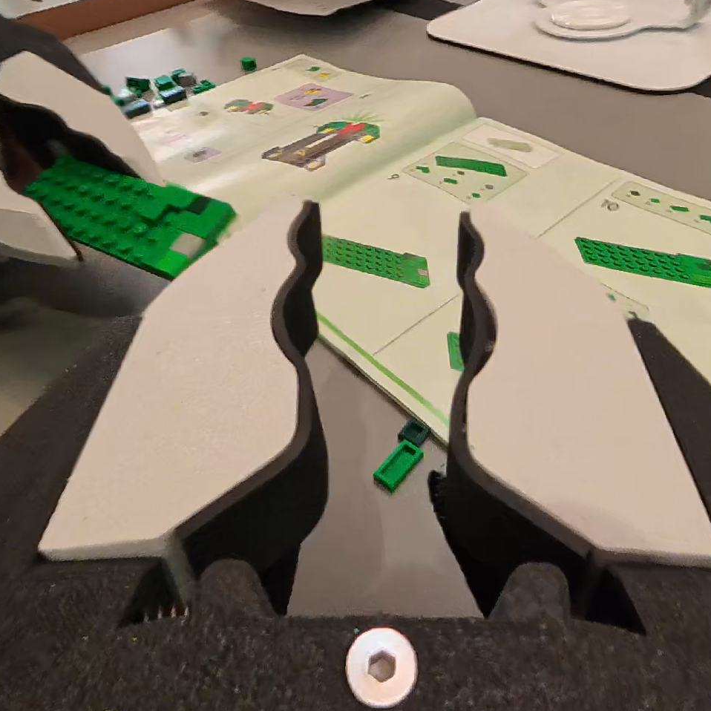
Q1. Pick the nearer of point (614, 335) and point (490, 156).
A1. point (614, 335)

Q2. Could you tell me how far apart point (614, 335) and point (472, 504) really are (mm)?
A2. 35 mm

Q3. Please verify whether the lens is less than 100 mm from point (35, 36). Answer yes or no.
A3. no

Q4. what depth is point (452, 145) at
(Unit: mm)
A4. 320 mm

Q5. Under 150 mm from the camera, point (472, 504)? Answer yes or no.
A5. yes

Q6. the depth at point (649, 303) (mm)?
A6. 224 mm

